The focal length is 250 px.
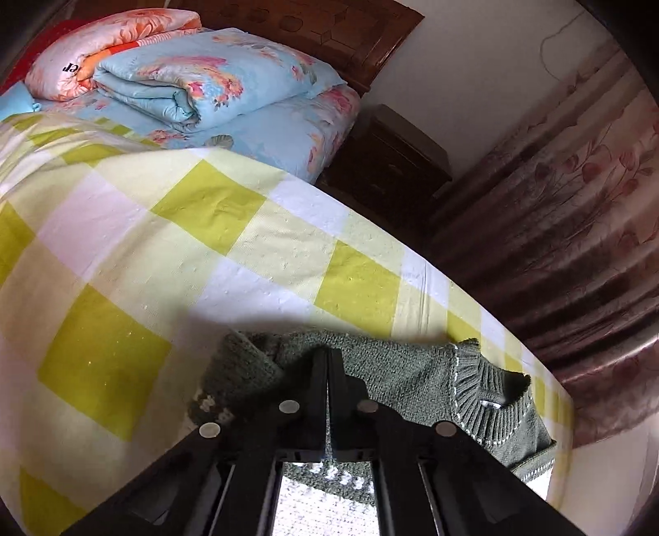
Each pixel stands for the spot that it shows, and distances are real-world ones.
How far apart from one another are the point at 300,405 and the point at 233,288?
74mm

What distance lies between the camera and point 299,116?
2.034ft

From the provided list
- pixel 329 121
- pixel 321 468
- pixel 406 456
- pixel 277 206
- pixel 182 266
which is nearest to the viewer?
pixel 406 456

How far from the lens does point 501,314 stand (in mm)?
663

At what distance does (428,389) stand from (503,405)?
0.366 feet

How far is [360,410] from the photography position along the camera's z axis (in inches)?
2.93

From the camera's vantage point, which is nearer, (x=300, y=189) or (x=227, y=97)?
(x=300, y=189)

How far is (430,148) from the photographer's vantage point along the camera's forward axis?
41.97 inches

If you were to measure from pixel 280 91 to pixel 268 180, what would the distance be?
61.0cm

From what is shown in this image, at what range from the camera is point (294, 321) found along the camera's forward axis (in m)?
0.14

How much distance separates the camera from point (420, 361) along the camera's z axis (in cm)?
14.4

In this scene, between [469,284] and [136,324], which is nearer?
[136,324]

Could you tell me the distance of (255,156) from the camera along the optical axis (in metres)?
0.47

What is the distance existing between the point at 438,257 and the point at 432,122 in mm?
785

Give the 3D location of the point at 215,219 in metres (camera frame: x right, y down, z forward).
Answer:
(-0.065, -0.041, 0.137)

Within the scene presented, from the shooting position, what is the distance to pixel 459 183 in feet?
3.99

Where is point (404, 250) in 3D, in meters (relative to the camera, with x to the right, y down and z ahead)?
(0.068, -0.031, 0.205)
